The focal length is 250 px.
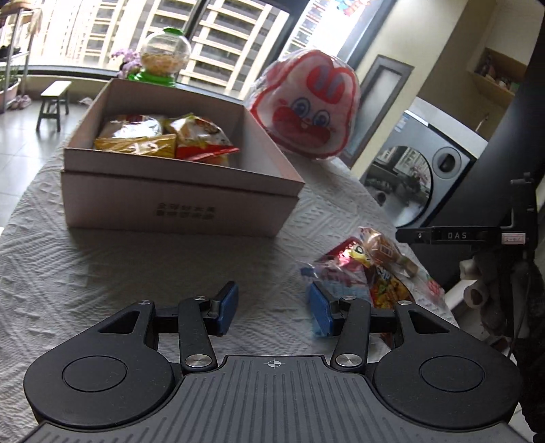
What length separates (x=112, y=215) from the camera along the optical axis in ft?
0.541

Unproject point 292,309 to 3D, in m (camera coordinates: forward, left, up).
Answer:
(0.201, -0.016, -0.070)

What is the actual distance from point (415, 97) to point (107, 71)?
87.56 inches

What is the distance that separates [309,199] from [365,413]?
0.333 meters

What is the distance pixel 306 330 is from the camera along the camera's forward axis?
191 millimetres

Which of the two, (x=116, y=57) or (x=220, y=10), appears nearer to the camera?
(x=116, y=57)

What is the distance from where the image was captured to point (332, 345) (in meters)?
0.188

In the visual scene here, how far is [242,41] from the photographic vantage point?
1.609 meters

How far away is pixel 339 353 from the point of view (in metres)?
0.065

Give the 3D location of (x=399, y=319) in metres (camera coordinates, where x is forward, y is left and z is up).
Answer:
(0.078, -0.045, -0.033)

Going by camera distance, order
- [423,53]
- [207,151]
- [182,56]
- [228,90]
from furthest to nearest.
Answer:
[228,90] > [423,53] > [182,56] > [207,151]

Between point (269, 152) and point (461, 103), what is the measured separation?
1996 millimetres

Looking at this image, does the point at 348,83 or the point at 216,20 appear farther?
the point at 216,20

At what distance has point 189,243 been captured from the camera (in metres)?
0.203

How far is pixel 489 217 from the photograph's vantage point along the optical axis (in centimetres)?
90.2

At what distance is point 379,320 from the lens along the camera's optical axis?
8.8 centimetres

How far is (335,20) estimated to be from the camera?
1622 mm

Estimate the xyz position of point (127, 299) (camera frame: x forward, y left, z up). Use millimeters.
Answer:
(143, 95, -49)

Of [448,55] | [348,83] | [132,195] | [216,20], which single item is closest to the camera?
[132,195]

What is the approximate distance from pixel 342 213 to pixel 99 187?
1.075ft

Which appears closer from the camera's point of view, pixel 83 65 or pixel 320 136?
pixel 320 136

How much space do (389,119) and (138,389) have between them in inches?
75.36

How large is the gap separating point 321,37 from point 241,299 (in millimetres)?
2318
